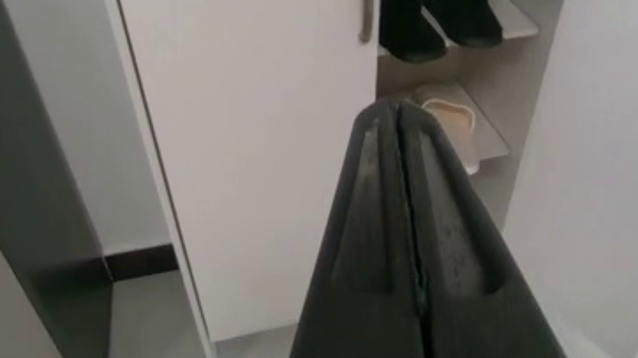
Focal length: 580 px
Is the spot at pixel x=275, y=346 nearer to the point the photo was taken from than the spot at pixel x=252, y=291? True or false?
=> false
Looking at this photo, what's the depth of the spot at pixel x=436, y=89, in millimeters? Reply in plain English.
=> Looks like 959mm.
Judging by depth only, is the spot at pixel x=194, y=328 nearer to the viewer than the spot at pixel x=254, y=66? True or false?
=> false
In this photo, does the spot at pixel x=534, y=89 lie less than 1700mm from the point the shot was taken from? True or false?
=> true
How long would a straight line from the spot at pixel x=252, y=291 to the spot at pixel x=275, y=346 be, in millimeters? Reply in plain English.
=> I get 235mm.
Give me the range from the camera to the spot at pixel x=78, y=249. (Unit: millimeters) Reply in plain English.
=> It's roughly 950mm from the lens.
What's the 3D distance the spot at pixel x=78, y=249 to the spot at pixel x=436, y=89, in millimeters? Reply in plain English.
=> That's roughly 625mm.
